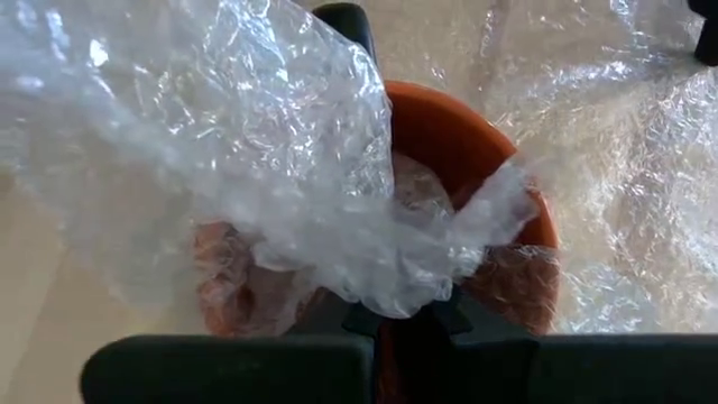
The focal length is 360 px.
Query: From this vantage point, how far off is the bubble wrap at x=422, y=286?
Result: 0.079 meters.
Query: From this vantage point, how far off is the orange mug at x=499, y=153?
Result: 0.119 meters.
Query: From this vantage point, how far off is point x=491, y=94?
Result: 0.184 meters.
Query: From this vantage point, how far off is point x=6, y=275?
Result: 0.160 meters.
